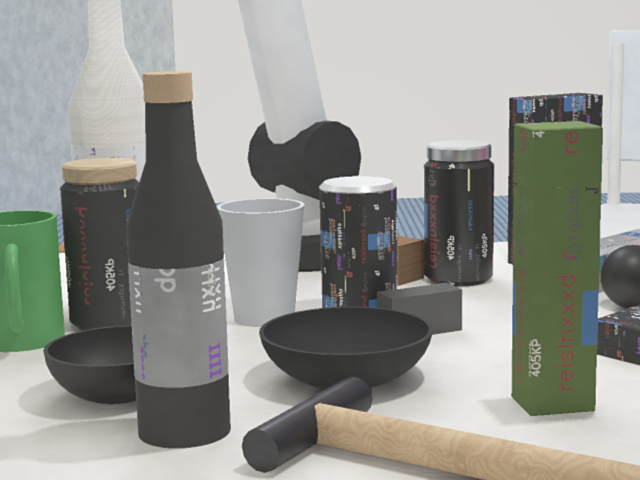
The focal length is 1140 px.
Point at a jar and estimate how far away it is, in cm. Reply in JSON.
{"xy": [97, 239], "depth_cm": 95.1}
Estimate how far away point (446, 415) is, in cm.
75.8
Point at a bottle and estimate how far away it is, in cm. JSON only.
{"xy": [177, 280], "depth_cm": 69.0}
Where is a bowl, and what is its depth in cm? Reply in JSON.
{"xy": [345, 339], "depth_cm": 88.4}
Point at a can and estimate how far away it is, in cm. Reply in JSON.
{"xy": [357, 240], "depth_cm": 94.7}
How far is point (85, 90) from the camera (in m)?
1.02
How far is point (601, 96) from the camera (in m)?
1.17
